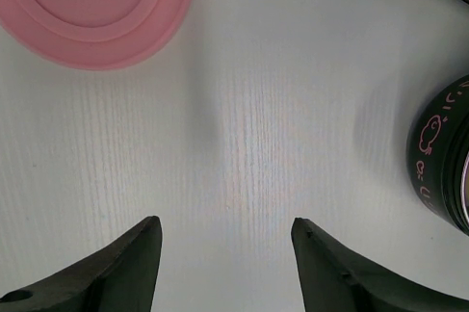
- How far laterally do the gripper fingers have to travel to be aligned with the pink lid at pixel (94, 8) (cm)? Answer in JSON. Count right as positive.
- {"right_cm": -7.9}
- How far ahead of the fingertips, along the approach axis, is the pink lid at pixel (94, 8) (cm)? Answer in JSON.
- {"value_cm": 13.1}
